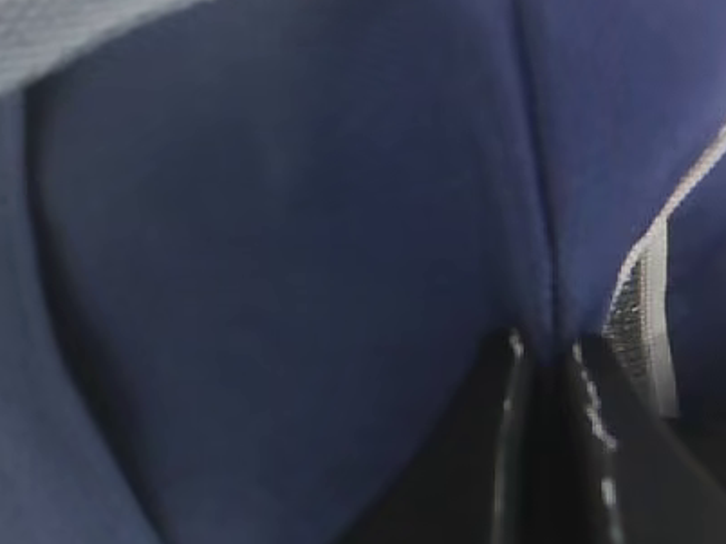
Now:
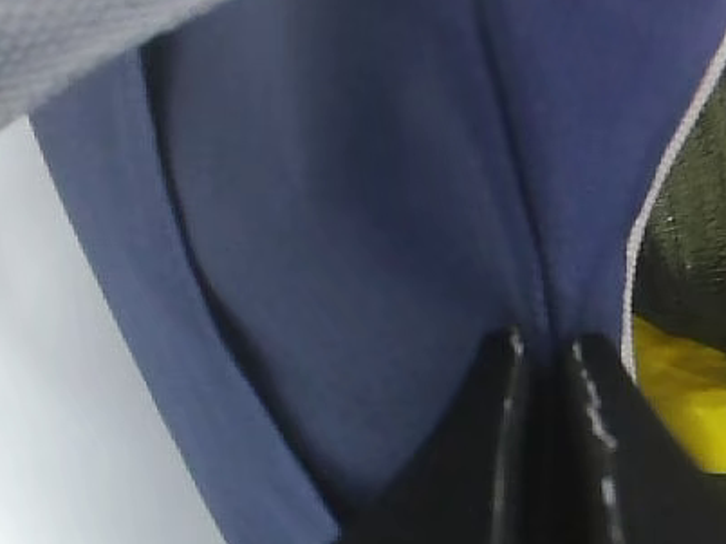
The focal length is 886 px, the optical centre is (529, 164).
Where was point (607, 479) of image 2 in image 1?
on the gripper
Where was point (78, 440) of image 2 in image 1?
out of view
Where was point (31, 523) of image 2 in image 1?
out of view
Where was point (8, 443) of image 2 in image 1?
out of view
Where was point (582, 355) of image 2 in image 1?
on the gripper
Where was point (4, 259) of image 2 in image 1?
out of view
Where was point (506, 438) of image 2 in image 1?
on the gripper
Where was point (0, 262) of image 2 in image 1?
out of view
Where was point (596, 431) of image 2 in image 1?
on the gripper
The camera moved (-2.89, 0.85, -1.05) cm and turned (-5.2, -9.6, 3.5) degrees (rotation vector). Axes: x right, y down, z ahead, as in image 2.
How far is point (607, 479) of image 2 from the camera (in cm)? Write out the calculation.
Same point in image 1: it moves with the camera, so can't triangulate
Depth ≈ 8.2 cm
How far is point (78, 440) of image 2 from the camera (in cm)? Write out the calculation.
Same point in image 1: out of view, so can't triangulate
Depth ≈ 24.6 cm
